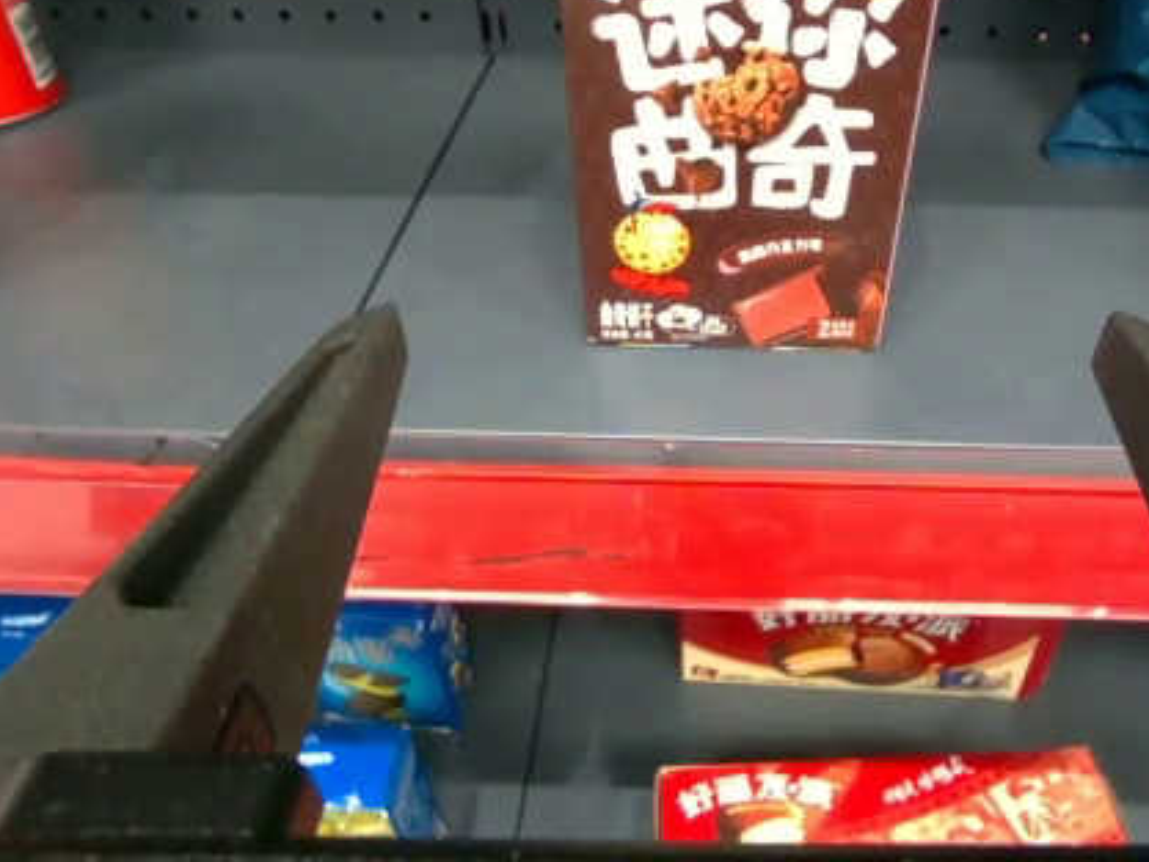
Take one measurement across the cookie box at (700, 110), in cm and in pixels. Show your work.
Physical size ≈ 9.7 cm
Endpoints: (568, 110), (918, 110)
Size in the image = 918 - 568 = 350 px
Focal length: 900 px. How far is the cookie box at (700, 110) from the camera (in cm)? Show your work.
Distance from the camera = focal length · physical size / size in the image = 900 · 9.7 / 350 = 24.9 cm
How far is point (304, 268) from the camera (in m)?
0.324
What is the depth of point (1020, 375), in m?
0.280
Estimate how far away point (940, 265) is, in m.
0.329
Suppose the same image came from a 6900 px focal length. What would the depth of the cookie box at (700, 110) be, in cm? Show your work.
Distance from the camera = focal length · physical size / size in the image = 6900 · 9.7 / 350 = 191.2 cm
